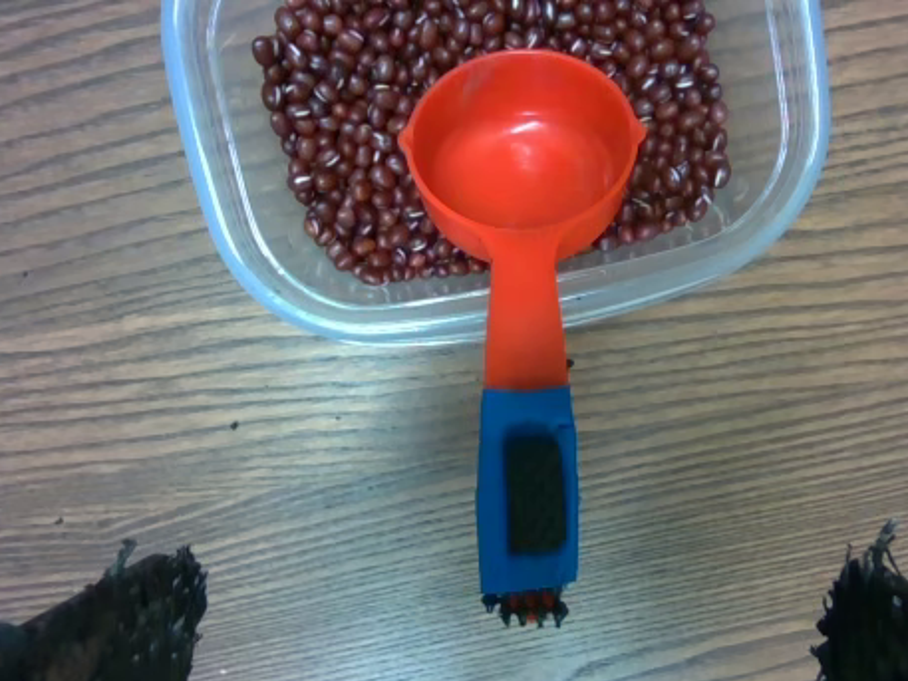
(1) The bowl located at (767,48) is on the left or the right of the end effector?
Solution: right
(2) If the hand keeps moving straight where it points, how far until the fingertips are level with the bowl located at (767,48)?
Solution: 11.8 centimeters
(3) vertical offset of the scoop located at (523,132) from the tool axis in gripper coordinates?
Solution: 5.1 centimeters up
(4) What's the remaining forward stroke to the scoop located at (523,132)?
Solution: 14.0 centimeters
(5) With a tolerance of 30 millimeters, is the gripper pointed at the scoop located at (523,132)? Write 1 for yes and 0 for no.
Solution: 0
